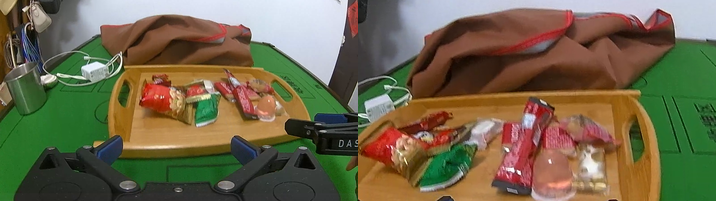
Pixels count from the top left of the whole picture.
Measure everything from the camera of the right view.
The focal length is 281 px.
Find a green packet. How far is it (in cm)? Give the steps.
Location: (444, 166)
Endpoints: (440, 152), (456, 182)
Apparent size = √((456 − 440)² + (182 − 152)²) = 34 px
Physical size ≈ 3.5 cm
Depth = focal length × physical size ÷ apparent size = 281 × 3.5 ÷ 34 = 28.9 cm
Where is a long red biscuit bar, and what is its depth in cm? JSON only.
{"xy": [522, 150], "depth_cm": 27.9}
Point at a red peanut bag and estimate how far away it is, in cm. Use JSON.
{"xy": [392, 152], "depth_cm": 28.6}
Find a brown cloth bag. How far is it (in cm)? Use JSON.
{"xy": [542, 56], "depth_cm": 39.5}
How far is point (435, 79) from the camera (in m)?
0.429
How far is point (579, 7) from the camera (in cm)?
76.6
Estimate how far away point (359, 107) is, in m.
0.560
